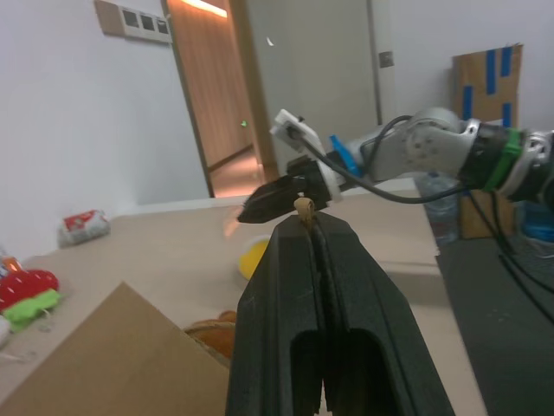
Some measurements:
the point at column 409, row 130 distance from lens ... 13 inches
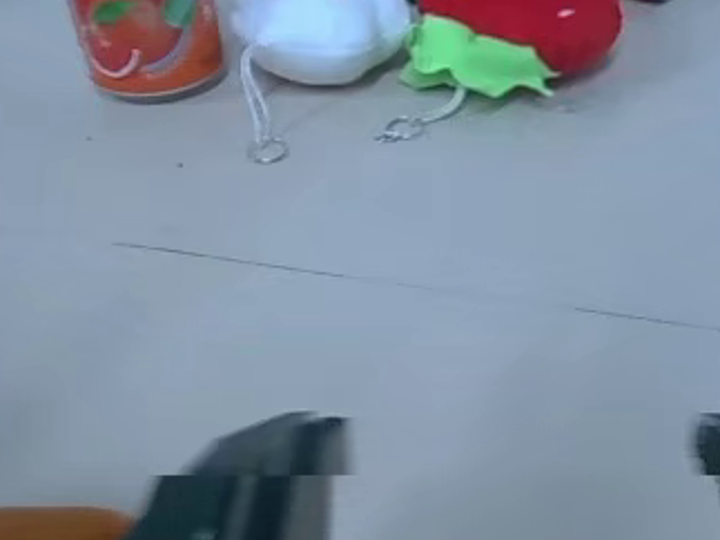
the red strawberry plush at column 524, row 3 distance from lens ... 15 inches
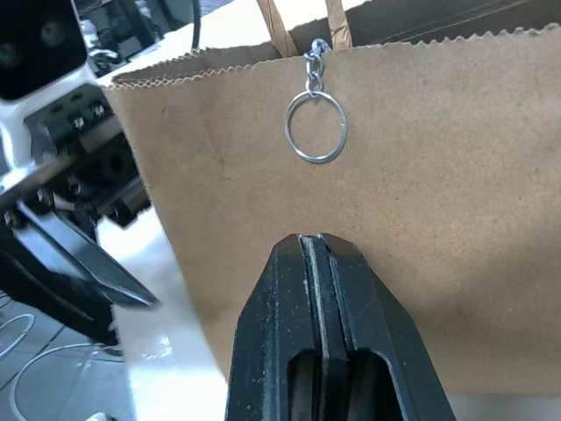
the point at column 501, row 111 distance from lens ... 3 inches
